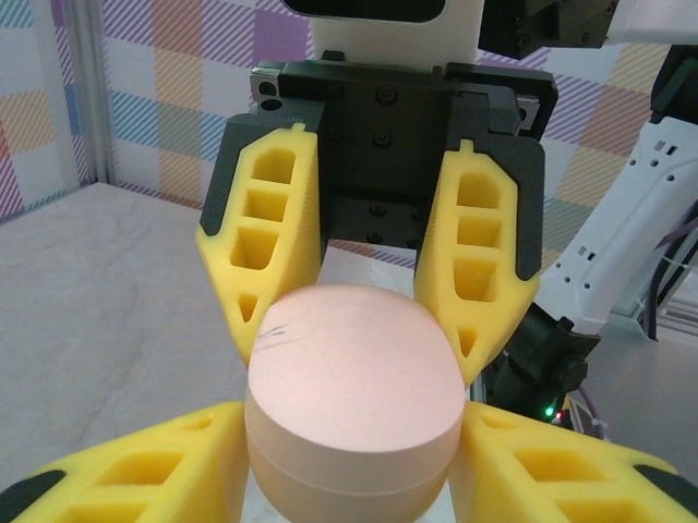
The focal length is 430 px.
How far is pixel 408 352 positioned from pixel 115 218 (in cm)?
74.6

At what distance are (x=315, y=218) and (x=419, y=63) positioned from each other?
60 millimetres

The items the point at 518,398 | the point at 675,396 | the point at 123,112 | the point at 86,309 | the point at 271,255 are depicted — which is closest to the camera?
the point at 271,255

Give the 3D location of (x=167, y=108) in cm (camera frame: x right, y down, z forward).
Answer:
(-31.6, -27.9, 76.6)

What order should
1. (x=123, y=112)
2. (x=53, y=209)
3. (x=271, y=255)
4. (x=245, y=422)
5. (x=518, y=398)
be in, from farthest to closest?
1. (x=123, y=112)
2. (x=53, y=209)
3. (x=518, y=398)
4. (x=271, y=255)
5. (x=245, y=422)

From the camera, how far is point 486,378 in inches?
20.70

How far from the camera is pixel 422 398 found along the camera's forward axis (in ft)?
0.24

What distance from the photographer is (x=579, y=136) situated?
0.63 metres

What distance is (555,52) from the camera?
0.59 meters

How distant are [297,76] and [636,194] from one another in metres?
0.35

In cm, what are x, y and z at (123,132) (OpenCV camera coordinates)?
(-41.6, -24.9, 80.8)

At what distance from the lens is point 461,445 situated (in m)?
0.08

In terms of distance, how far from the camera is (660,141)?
1.147 feet

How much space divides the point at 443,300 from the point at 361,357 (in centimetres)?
2.8

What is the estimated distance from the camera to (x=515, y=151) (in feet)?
0.36

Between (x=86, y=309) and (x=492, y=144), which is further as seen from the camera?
(x=86, y=309)

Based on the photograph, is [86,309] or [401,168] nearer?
[401,168]

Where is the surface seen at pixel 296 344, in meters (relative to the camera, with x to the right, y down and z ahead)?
(-0.009, 0.016, 0.082)

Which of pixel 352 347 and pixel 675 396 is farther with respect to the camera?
pixel 675 396

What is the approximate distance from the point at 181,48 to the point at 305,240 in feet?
2.42

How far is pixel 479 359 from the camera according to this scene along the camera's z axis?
0.305 feet

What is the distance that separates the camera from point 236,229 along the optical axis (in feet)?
0.34
